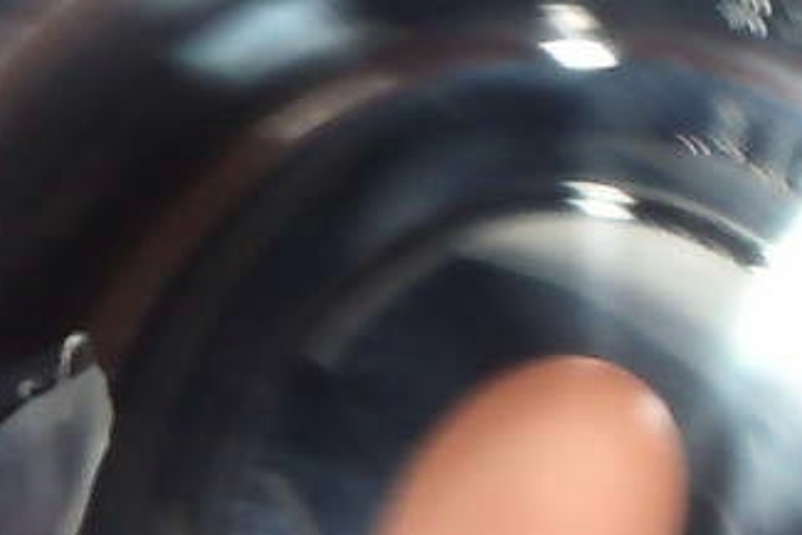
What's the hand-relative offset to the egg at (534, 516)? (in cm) right 0.6 cm; down 3.4 cm; forward 1.5 cm
